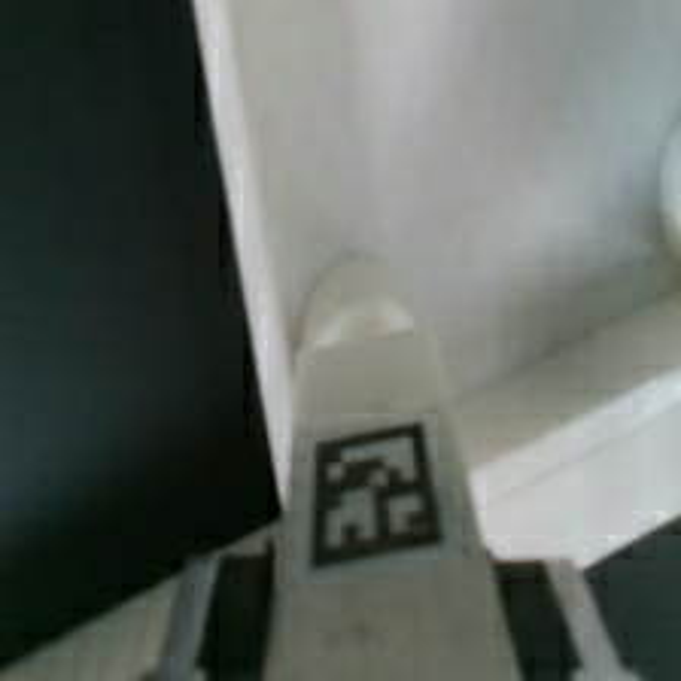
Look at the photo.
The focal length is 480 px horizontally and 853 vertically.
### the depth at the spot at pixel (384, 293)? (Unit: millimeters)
123 mm

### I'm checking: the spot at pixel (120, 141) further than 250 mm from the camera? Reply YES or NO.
NO

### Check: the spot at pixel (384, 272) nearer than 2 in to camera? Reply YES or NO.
NO

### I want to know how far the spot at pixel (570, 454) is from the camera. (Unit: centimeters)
13.0 cm

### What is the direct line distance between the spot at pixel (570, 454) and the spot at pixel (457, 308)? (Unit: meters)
0.038 m

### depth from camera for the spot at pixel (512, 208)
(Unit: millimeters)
143 mm

